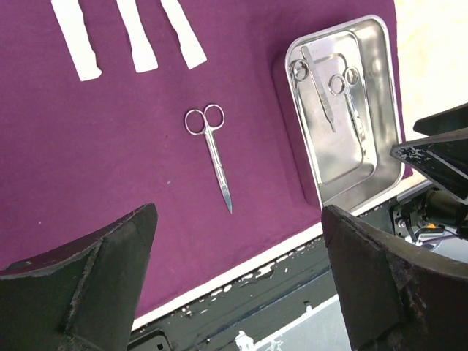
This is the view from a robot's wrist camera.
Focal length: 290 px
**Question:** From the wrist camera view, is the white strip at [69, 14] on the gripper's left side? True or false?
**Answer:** true

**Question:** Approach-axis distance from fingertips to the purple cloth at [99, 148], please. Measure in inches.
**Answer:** 5.1in

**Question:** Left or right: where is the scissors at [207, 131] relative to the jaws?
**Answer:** left

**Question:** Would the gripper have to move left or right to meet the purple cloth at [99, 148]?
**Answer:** left

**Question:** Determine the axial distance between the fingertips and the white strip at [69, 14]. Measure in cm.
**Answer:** 20.1cm

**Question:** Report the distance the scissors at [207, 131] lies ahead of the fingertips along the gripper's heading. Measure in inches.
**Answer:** 6.9in

